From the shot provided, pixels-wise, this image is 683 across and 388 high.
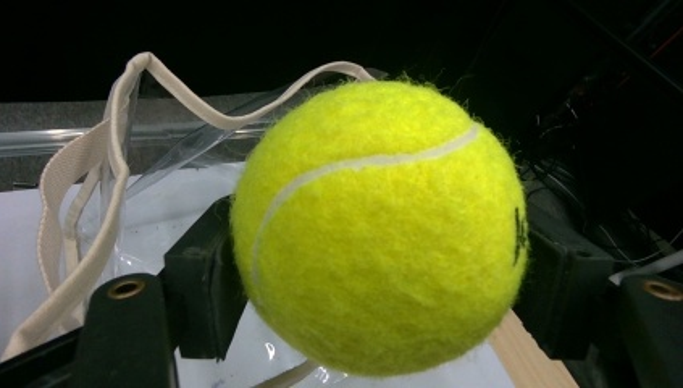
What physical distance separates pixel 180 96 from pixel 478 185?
0.667ft

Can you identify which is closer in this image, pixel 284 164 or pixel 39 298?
pixel 284 164

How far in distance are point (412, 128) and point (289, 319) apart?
1.66 inches

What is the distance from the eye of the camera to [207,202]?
378 mm

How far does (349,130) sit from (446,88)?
1485 mm

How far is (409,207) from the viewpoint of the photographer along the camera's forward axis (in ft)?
0.186

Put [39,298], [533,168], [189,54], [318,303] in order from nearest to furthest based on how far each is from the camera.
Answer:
[318,303] → [39,298] → [189,54] → [533,168]

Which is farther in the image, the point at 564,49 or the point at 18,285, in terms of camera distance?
the point at 564,49

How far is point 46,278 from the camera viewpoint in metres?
0.144

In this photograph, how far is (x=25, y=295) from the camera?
28.4cm

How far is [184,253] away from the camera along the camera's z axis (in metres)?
0.068

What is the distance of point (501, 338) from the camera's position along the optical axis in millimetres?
405

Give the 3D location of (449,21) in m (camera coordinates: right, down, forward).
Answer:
(0.391, -0.622, 1.263)

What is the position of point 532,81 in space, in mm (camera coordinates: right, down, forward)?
(717, -423, 1316)

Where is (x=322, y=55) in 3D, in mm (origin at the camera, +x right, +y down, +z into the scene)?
(-72, -515, 1306)

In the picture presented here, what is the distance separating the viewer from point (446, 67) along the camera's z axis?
4.499ft

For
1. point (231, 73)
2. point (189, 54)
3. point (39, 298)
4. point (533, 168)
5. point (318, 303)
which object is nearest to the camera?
point (318, 303)

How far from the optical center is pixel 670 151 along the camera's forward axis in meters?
1.154

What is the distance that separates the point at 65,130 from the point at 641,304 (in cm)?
140.4

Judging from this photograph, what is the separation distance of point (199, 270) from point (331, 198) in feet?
0.101

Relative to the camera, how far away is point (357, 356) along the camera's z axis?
6.6 cm

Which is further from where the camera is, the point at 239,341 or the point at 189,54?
the point at 189,54
